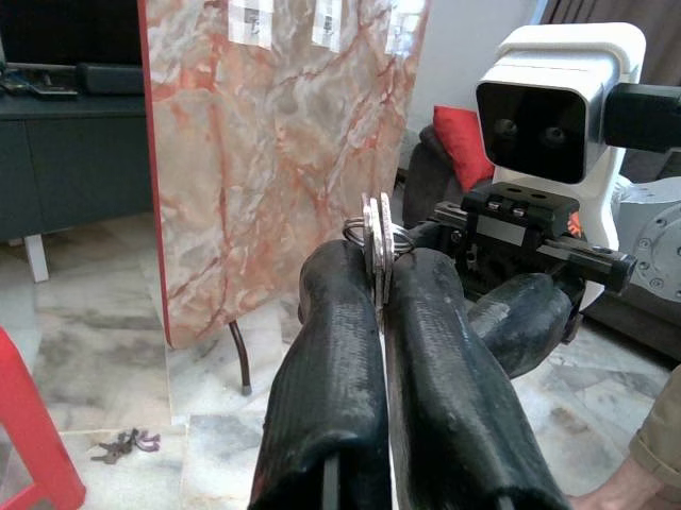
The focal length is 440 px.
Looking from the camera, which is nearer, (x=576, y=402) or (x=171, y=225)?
(x=171, y=225)

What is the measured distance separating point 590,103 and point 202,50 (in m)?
0.724

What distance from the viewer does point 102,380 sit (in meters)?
1.059

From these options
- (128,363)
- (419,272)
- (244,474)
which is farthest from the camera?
(128,363)

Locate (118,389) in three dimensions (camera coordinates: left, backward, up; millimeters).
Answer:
(553, -1047, -334)

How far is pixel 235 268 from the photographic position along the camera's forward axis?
956mm

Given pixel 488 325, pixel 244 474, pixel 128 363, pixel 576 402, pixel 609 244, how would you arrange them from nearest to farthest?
1. pixel 488 325
2. pixel 609 244
3. pixel 244 474
4. pixel 128 363
5. pixel 576 402

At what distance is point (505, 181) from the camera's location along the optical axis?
0.580 feet

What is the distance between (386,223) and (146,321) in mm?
1322

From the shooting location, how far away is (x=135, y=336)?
3.958 feet

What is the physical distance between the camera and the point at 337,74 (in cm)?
100.4

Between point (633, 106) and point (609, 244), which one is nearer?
point (633, 106)

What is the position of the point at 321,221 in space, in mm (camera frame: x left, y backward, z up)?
(60, -1164, 87)

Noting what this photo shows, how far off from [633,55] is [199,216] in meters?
0.760

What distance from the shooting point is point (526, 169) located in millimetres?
153

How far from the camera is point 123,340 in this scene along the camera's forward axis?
118.7 cm

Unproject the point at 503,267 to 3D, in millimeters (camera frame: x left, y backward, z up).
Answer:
(-62, -166, -5)

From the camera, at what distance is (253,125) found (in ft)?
2.806

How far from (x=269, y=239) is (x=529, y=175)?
0.883 metres

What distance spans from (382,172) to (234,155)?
59.9 cm

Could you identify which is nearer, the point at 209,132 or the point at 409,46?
the point at 209,132

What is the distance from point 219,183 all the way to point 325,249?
78.5 cm

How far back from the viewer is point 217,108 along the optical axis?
2.540 ft
